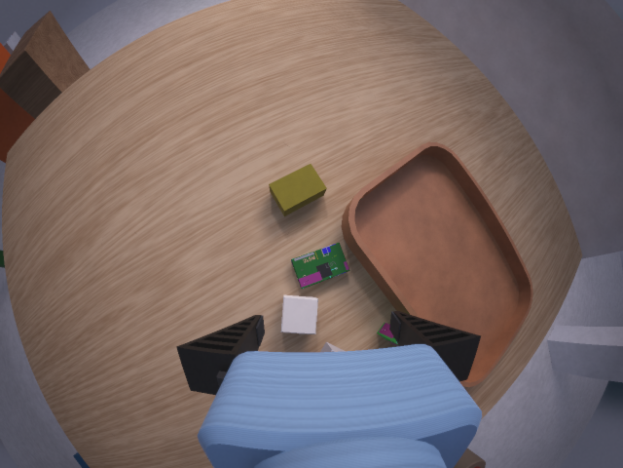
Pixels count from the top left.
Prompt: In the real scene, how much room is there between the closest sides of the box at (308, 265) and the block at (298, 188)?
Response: 2.2 inches.

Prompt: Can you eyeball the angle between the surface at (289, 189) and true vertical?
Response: 90 deg.

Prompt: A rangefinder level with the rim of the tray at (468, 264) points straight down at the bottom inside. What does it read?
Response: 1.2 inches.

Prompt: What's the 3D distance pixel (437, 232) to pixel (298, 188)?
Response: 8.4 inches.

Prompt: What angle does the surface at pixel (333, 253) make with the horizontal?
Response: 0 deg.

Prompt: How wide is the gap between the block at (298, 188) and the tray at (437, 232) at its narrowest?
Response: 1.4 inches.

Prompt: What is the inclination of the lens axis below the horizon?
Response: 77 deg.

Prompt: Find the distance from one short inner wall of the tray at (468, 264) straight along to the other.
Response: 13.2 inches.

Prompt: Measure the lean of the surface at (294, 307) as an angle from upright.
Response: 90 deg.

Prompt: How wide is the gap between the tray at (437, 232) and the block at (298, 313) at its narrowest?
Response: 2.9 inches.

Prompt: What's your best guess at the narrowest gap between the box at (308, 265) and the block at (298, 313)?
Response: 0.4 inches.

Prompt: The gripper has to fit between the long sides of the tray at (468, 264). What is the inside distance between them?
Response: 8.5 inches.

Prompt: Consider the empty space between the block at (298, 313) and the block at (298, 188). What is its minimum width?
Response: 4.0 inches.

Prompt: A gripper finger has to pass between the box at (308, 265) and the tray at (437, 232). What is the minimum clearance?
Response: 0.5 inches.

